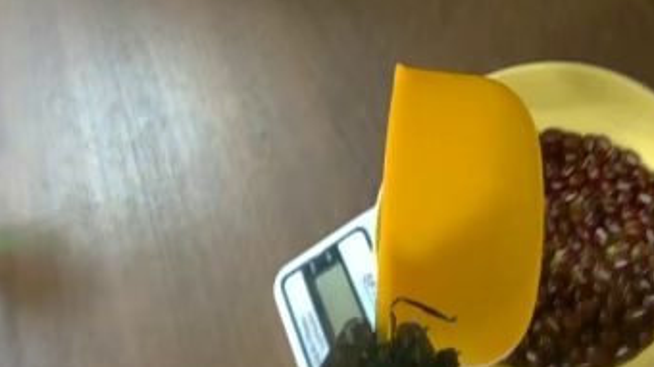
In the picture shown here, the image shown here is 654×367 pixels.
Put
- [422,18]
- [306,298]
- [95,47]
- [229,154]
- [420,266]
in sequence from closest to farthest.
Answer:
[420,266] < [306,298] < [422,18] < [229,154] < [95,47]

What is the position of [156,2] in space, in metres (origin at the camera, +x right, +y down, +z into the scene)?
(-0.124, -0.133, 0.462)

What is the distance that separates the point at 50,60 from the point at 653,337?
0.459 metres

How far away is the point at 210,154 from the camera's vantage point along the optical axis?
395 millimetres

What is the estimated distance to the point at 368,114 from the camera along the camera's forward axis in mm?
350

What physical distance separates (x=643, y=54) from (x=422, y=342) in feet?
0.850

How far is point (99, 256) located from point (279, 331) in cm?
14.5

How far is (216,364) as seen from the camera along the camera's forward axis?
1.155ft

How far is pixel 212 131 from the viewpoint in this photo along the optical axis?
400 millimetres

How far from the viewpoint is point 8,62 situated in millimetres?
525

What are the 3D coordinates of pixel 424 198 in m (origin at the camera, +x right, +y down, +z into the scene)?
(0.017, 0.003, 0.107)

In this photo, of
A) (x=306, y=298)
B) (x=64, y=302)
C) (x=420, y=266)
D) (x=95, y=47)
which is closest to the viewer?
(x=420, y=266)

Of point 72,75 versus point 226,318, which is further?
point 72,75

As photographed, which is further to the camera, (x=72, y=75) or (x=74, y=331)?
(x=72, y=75)

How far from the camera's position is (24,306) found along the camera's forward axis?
434 millimetres

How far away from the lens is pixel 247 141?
38.5 centimetres

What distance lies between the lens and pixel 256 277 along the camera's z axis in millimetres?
355

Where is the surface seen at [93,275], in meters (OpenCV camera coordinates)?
(-0.144, 0.056, 0.413)

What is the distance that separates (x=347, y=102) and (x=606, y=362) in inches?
7.83

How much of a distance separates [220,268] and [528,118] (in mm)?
276

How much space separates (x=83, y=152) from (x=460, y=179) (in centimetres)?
39.2

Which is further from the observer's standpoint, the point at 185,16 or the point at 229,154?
the point at 185,16

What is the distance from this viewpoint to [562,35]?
30.7 cm
